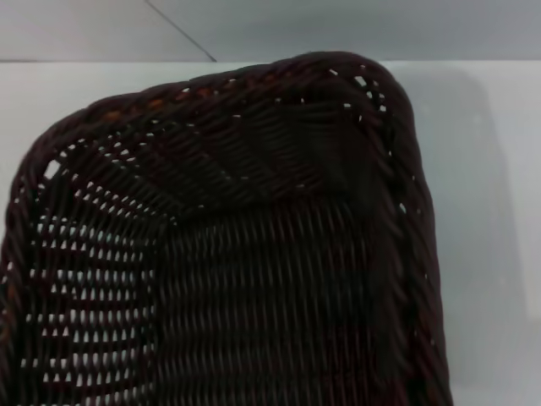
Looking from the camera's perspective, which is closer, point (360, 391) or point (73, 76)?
point (360, 391)

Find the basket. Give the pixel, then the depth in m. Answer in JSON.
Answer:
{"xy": [254, 255], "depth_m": 0.350}

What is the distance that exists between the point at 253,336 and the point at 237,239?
0.066 meters

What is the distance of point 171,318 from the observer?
0.360 m

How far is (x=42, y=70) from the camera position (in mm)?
445

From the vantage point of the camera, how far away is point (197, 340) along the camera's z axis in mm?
349

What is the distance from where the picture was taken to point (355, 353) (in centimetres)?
31.8

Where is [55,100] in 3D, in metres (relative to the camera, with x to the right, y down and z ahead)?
(-0.187, -0.088, 0.439)

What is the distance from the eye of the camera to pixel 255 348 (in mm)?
334

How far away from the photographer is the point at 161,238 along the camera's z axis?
37.4 centimetres

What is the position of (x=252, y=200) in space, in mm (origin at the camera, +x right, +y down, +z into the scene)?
(-17, -2, 354)

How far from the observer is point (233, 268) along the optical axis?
0.353 meters

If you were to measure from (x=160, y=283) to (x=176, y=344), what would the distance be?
0.044m

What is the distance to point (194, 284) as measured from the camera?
360 mm

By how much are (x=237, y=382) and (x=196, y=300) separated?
62 millimetres
